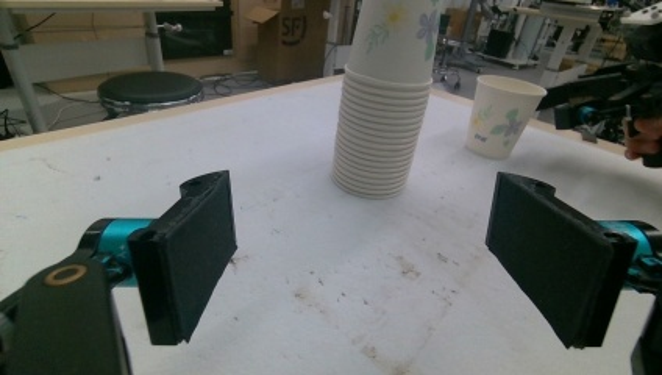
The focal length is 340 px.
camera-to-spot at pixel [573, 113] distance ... 387 mm
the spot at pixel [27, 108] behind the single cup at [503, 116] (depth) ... 1012 mm
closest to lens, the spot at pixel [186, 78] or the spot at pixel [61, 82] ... The spot at pixel [186, 78]
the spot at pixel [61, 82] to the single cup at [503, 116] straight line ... 2329 mm
